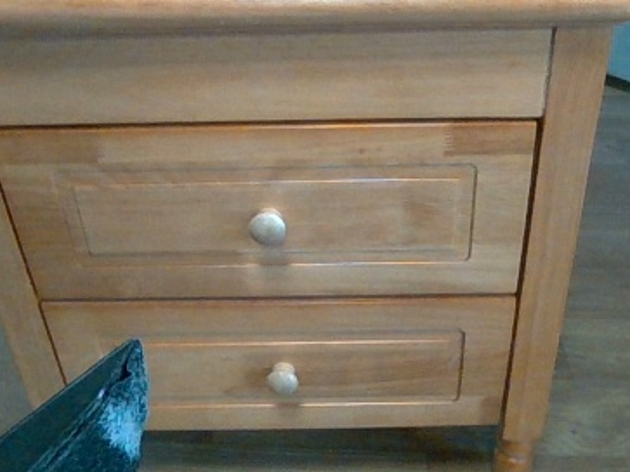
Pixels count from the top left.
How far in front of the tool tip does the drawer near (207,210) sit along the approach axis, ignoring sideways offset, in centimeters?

34.4

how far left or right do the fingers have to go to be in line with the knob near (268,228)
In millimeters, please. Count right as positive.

-73

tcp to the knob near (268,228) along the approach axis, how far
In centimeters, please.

33.0

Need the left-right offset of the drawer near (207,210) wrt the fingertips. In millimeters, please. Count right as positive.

-117

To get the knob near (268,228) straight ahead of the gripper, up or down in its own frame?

down

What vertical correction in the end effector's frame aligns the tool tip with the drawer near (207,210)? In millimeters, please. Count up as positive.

-180

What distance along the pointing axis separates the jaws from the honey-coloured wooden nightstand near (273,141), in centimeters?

34.4

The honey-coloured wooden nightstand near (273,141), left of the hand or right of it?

left

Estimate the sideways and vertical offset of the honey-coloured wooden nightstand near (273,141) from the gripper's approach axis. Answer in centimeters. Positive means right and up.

-6.7, -12.6

